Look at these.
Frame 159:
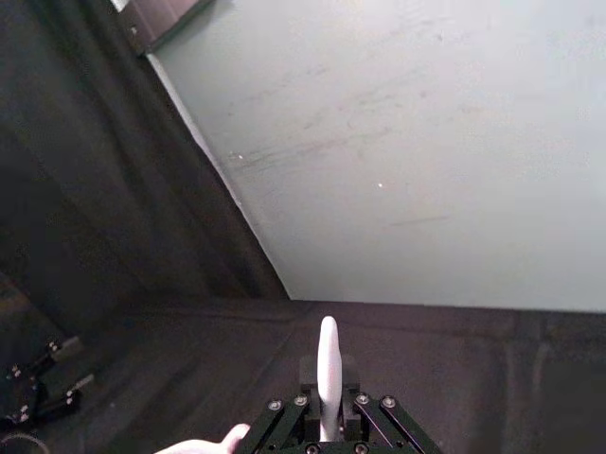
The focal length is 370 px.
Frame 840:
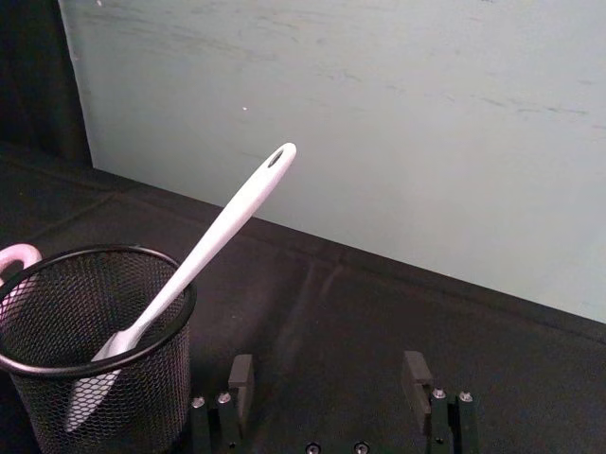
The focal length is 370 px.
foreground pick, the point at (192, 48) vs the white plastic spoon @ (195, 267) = the white plastic spoon @ (195, 267)
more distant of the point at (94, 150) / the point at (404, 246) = the point at (94, 150)
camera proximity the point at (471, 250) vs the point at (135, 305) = the point at (135, 305)
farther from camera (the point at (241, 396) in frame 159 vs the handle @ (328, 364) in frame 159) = the point at (241, 396) in frame 159
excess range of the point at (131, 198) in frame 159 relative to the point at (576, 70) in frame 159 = 39.8 cm
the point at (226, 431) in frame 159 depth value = 40.0 cm
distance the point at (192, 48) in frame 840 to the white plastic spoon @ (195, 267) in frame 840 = 65.1 cm
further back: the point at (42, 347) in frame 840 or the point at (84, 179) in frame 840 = the point at (84, 179) in frame 840
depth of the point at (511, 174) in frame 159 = 60.2 cm
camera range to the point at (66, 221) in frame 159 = 82.0 cm
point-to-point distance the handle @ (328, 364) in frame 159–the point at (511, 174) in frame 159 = 58.3 cm
